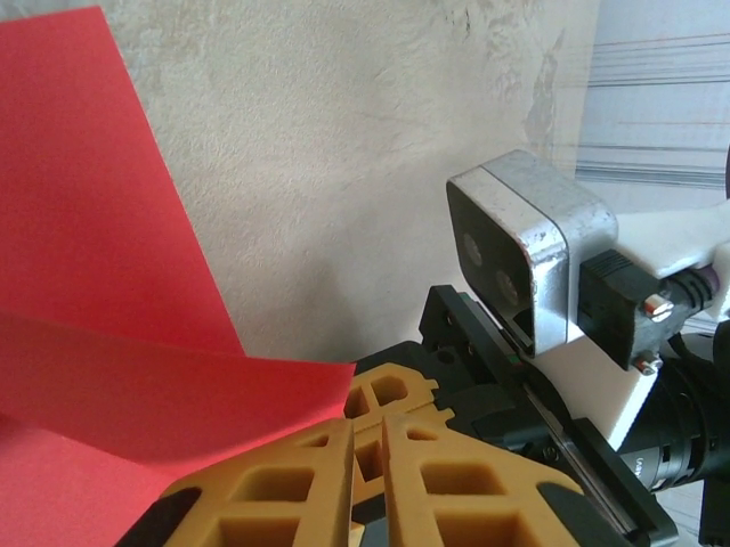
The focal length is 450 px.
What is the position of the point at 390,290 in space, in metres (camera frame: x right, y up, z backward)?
(0.014, -0.009, -0.201)

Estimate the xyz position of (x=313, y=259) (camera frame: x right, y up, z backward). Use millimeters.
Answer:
(-16, 4, -151)

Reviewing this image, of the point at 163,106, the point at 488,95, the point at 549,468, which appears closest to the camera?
the point at 549,468

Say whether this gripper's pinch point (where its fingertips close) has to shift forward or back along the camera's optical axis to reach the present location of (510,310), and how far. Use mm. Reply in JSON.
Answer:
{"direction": "forward", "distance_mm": 31}

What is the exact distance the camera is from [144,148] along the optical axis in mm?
95

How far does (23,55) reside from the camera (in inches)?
2.96

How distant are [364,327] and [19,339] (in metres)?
0.127

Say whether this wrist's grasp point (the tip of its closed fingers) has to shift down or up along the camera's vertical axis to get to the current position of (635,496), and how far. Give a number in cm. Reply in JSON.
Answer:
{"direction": "down", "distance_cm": 2.3}

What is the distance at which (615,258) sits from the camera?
102 millimetres

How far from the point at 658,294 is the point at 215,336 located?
0.109 meters

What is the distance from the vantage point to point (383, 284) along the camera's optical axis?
19.5cm

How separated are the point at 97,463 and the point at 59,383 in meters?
0.027

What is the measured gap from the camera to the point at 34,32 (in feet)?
0.249

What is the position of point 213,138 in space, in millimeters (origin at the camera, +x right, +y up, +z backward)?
(-36, 33, -110)

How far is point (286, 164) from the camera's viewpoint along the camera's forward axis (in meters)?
0.133

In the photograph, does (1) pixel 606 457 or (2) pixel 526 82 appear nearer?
(1) pixel 606 457

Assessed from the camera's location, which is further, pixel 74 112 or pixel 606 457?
pixel 606 457

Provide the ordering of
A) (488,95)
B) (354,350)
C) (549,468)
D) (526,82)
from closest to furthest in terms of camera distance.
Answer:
(549,468) → (354,350) → (488,95) → (526,82)

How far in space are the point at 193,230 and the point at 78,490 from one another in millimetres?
63

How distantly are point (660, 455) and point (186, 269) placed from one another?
0.531 ft

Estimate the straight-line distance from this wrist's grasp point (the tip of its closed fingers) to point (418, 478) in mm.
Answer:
30

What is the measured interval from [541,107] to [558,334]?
0.974 ft

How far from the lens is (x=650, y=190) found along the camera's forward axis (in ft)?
1.777

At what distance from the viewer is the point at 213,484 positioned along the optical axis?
2.54 inches

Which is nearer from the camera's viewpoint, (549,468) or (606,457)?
(549,468)

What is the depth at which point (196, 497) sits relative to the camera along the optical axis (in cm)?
6.2

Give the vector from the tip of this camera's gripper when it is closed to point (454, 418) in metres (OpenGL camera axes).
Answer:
(0.026, -0.008, -0.032)
